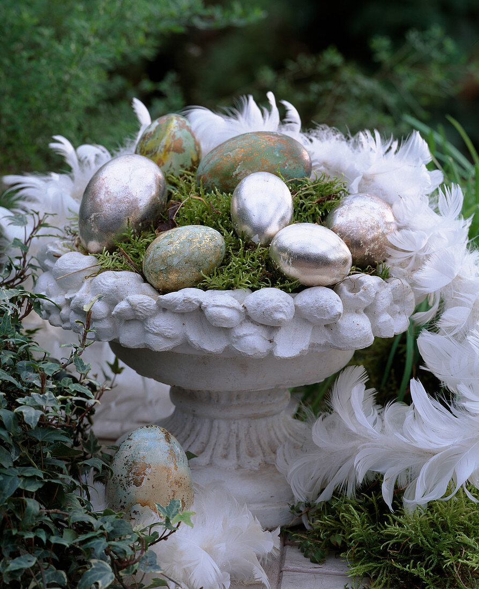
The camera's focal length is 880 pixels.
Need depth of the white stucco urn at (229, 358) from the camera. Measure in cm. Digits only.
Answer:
71.3
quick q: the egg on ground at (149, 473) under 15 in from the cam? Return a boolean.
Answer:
false
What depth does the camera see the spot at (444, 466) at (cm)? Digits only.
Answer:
67.6
